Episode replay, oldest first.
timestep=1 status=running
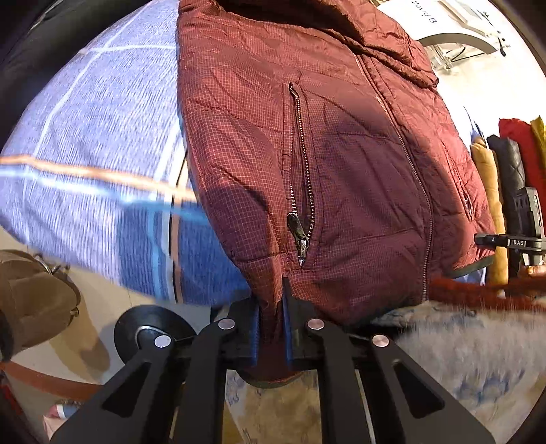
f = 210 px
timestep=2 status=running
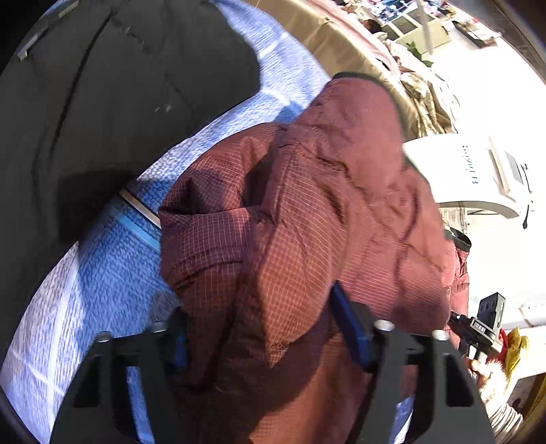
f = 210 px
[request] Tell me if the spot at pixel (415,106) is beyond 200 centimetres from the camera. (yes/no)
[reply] no
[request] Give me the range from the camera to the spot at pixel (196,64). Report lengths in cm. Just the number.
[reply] 9.5
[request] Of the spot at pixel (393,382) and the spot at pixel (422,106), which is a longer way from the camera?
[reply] spot at pixel (422,106)
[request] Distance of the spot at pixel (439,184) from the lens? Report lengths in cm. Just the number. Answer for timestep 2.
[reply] 67.4
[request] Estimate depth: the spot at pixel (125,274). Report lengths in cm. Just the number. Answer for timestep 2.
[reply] 9.9
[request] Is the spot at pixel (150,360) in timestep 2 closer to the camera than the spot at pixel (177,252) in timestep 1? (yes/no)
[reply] yes
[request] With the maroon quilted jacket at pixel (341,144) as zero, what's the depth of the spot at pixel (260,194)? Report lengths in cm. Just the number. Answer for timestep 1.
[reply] -5.5
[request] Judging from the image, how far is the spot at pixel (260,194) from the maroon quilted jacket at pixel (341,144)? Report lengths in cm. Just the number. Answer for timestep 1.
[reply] 9.7
